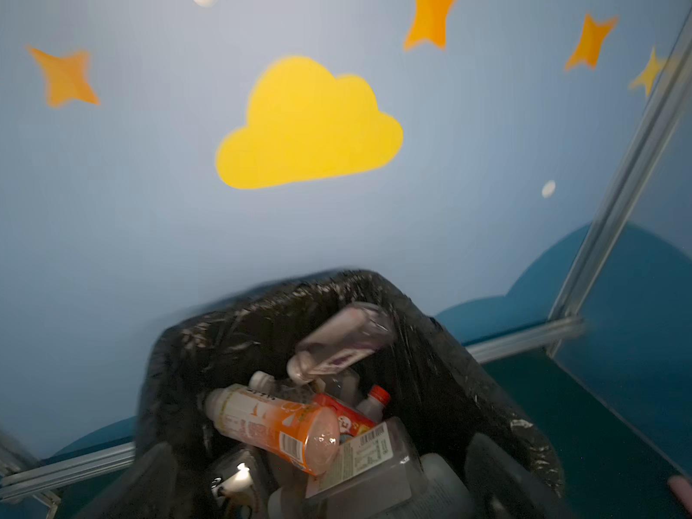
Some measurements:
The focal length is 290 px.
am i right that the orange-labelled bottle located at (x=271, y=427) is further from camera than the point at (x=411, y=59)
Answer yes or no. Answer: no
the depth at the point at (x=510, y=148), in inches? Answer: 19.1in
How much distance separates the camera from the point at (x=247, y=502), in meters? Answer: 0.270m
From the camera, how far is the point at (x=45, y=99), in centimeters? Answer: 26.6cm
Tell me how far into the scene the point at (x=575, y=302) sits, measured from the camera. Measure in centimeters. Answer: 71.2cm
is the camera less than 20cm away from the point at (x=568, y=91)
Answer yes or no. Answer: no
